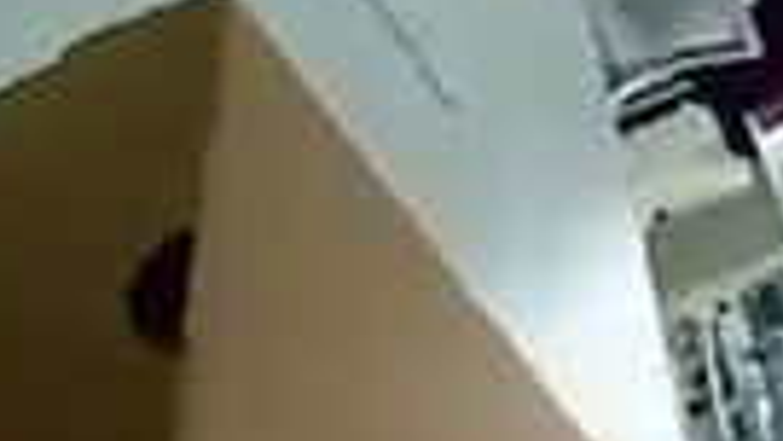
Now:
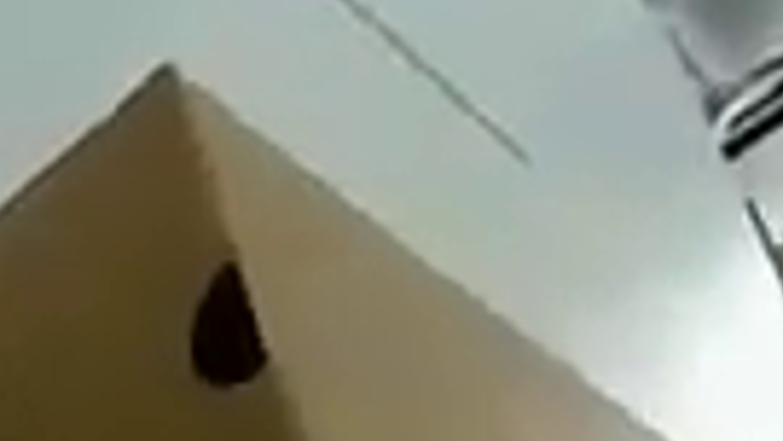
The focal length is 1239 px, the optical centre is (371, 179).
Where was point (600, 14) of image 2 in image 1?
out of view
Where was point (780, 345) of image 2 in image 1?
[643, 330]
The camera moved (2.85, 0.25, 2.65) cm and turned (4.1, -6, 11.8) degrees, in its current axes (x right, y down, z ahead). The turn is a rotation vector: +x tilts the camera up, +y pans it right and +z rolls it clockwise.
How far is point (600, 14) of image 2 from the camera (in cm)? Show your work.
Match in image 1: out of view, so can't triangulate
Depth: about 106.4 cm
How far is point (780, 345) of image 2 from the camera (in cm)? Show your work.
Match in image 1: (643, 330)
Lens distortion: too large to triangulate
Depth: about 93.5 cm
